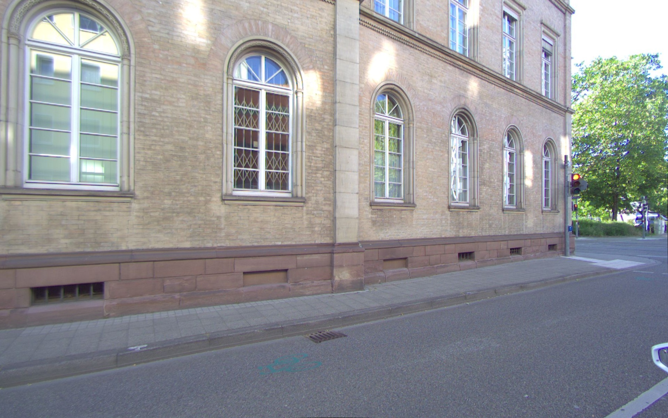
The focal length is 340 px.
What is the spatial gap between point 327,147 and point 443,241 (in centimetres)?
453

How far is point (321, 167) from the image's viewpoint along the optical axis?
6908 mm

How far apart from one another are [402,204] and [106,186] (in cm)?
611

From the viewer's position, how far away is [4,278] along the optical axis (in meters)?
4.52

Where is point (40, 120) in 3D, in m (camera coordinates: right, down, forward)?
(-4.62, -1.36, 5.35)

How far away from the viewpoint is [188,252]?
564cm

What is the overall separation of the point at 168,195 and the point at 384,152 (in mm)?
5025

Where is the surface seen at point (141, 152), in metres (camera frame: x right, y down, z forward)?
(-3.06, -0.90, 5.38)

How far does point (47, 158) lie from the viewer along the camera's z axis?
5403mm

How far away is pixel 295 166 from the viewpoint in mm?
6653

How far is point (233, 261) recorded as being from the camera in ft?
19.6

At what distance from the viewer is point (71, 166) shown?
16.9 ft

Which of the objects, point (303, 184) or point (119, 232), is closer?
point (119, 232)

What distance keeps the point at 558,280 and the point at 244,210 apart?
8048 millimetres

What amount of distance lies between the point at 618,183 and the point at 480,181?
122 feet

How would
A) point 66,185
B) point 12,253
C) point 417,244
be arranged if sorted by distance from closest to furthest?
1. point 12,253
2. point 66,185
3. point 417,244

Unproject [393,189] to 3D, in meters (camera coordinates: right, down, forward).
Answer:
(1.49, -0.55, 8.92)

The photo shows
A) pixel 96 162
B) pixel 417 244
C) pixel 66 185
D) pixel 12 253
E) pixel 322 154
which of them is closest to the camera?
pixel 12 253

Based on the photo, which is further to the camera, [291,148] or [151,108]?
[291,148]

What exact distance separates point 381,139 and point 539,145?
330 inches

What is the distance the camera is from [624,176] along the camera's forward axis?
32988mm

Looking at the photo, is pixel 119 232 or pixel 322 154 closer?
pixel 119 232

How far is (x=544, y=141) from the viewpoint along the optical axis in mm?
14053
